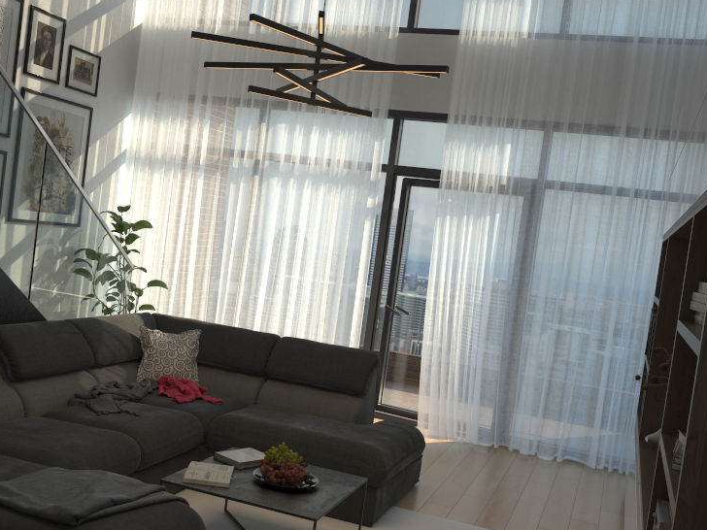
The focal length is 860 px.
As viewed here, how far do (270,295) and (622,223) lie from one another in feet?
9.12

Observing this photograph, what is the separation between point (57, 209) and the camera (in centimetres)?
495

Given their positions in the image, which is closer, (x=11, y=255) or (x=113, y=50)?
(x=11, y=255)

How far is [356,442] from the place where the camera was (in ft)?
14.4

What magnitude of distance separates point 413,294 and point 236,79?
233 centimetres

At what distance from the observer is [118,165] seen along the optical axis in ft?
24.6

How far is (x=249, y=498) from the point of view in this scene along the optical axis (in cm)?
347

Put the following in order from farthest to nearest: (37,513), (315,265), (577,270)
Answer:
(315,265) > (577,270) > (37,513)

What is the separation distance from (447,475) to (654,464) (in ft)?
5.19

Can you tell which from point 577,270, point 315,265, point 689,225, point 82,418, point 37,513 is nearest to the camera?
point 37,513

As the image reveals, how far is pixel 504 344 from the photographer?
6.46 metres

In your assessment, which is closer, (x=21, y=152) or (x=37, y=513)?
(x=37, y=513)

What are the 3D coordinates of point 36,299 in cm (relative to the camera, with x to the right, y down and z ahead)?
(-183, 20, 487)

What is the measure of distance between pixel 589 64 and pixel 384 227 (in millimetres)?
1965

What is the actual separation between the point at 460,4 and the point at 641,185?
2.04 metres

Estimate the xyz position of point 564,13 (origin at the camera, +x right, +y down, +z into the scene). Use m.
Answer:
(1.52, -1.82, 6.34)

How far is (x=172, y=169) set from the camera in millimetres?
7353

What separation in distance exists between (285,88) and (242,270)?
338 cm

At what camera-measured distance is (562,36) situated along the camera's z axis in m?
6.34

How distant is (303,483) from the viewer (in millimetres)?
3743

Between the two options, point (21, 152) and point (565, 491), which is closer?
point (21, 152)

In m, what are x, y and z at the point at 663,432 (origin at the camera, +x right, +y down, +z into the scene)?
(1.06, 0.57, 3.00)

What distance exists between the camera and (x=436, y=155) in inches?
274
